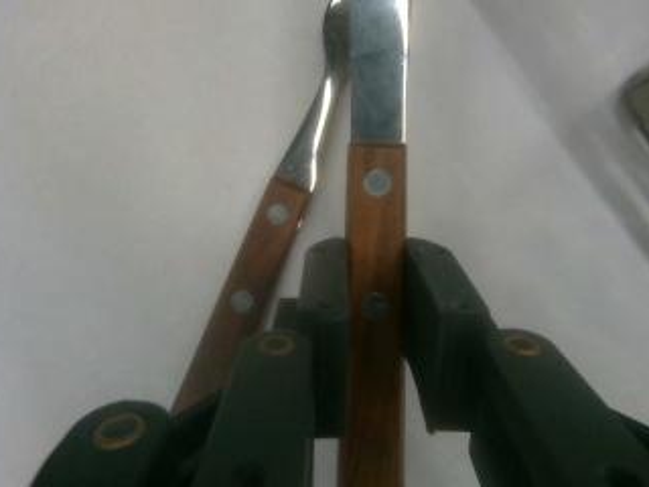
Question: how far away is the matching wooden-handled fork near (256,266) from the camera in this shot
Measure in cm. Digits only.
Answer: 12.8

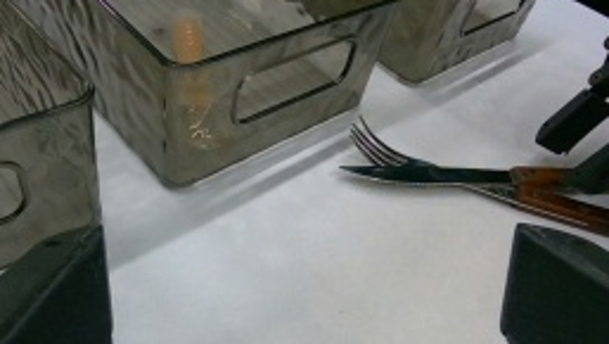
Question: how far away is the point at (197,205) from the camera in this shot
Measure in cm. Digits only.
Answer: 26.0

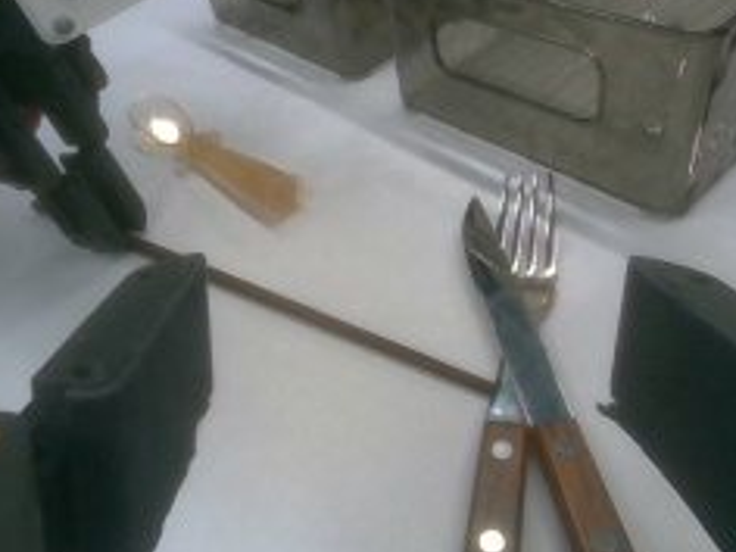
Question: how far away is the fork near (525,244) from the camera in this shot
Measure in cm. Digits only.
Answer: 26.1

